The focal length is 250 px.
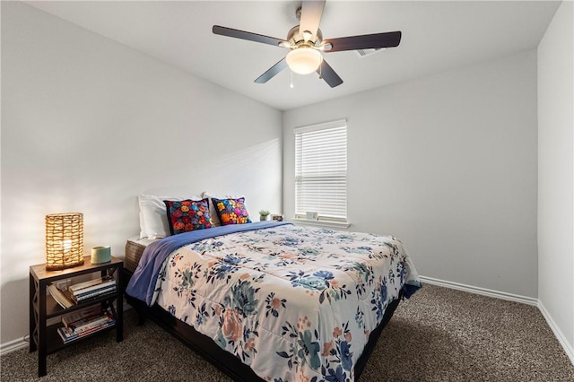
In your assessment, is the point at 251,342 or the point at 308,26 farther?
the point at 308,26

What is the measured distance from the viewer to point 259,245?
2.02 meters

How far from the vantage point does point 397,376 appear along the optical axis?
5.16ft

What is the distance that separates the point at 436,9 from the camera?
77.1 inches

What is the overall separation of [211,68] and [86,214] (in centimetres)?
202

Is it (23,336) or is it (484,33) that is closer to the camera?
(23,336)

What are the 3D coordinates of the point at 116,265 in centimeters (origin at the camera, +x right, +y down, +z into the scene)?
(-135, 59, 195)

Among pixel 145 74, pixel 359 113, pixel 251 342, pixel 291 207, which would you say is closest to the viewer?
pixel 251 342

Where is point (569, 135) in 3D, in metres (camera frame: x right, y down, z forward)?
(2.11, -0.41, 1.85)

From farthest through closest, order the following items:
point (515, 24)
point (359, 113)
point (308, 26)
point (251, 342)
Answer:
1. point (359, 113)
2. point (515, 24)
3. point (308, 26)
4. point (251, 342)

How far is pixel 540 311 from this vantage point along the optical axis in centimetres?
238

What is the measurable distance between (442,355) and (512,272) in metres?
1.58

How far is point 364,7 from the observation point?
1929mm

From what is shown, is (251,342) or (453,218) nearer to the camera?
(251,342)

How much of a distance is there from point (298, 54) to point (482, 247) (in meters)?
2.86

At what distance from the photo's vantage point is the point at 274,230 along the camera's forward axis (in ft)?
8.55

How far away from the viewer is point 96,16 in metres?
2.06

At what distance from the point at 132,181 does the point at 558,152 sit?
3.84m

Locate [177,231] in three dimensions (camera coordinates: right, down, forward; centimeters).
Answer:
(-106, 39, 238)

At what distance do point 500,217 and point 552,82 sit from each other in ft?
4.42

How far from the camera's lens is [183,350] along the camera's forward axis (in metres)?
1.83

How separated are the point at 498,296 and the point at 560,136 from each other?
1.73m

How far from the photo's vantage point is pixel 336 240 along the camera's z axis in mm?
2160
